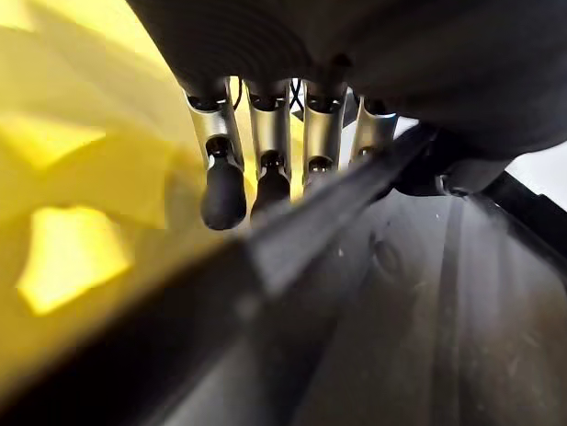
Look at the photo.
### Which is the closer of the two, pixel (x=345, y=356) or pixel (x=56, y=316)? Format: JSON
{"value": "pixel (x=345, y=356)"}

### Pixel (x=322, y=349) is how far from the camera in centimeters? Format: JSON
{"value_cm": 7.7}

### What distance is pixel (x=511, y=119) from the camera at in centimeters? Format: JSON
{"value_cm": 7.0}

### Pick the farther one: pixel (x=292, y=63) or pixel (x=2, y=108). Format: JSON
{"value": "pixel (x=2, y=108)"}

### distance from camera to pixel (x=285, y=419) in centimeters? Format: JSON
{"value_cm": 8.5}

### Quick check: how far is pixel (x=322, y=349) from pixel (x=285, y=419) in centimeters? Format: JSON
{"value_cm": 2.9}

